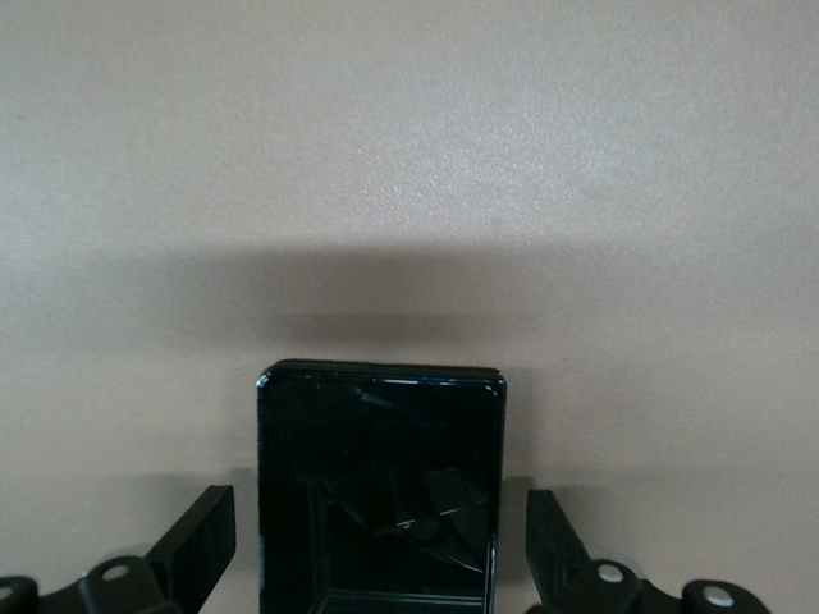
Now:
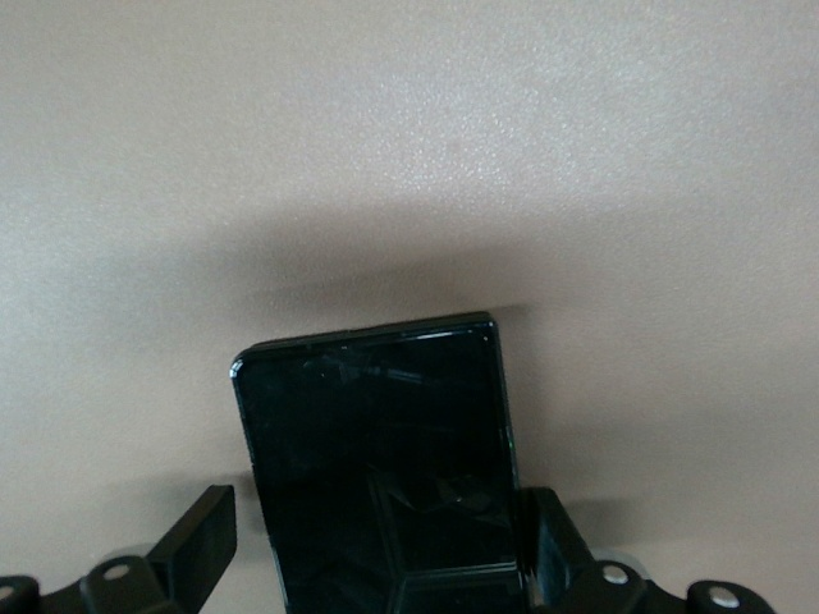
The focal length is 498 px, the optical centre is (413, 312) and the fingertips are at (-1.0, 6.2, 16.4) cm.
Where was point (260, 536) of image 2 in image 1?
[247, 540]
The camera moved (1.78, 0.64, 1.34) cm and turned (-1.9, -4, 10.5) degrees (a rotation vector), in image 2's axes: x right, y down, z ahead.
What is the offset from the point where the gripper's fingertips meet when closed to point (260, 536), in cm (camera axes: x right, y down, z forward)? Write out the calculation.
Same point in image 1: (247, 540)
Lens distortion: small
Corrected for the turn = (247, 540) rotated by (1.9, 4, -10.5) degrees = (328, 539)
Disparity in x = 328 - 260 = 68 px
Pixels from centre = 328 - 413 = -85 px
Depth = (focal length * move right - pixels from centre * move ahead) / disparity = (498 * 1.78 - (-85) * 1.34) / 68 = (886.44 - (-113.9)) / 68 = 1000.34 / 68 = 14.7 cm
Right of the camera = (x - centre x) * depth / focal length = (260 - 413) * 14.7 / 498 = -4.5 cm
Down from the camera = (y - centre y) * depth / focal length = (536 - 312) * 14.7 / 498 = 6.6 cm
From the fingertips = (right, down, depth) - fingertips = (-4.5, 6.6, 14.7) - (-1.0, 6.2, 16.4) = (-3.5, 0.4, -1.7) cm
Is that point where the fingertips would close? maybe
